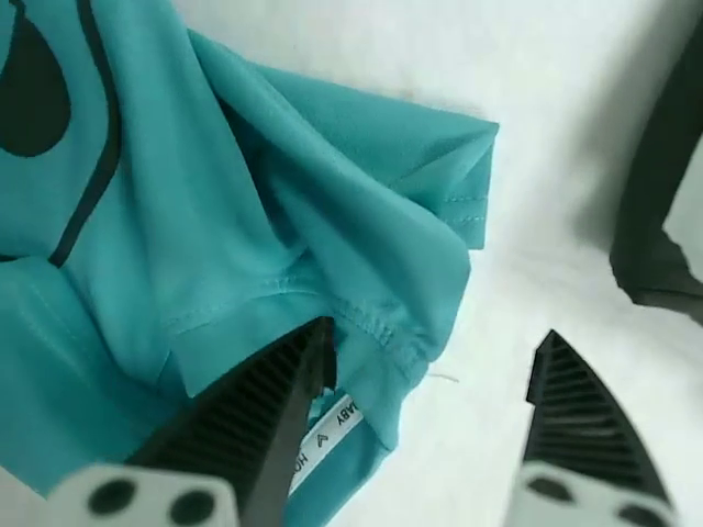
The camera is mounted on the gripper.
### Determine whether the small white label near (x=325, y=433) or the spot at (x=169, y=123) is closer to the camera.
Should be the spot at (x=169, y=123).

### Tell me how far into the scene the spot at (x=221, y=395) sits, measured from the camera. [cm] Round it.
Roughly 10 centimeters.

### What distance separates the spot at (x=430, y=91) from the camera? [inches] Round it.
The camera is 6 inches from the spot at (x=430, y=91).

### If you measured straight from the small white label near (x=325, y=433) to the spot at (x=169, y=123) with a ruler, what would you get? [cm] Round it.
I'd say 11 centimeters.

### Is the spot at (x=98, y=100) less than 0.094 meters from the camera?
nope

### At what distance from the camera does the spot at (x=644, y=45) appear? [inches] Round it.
Looks like 6 inches.

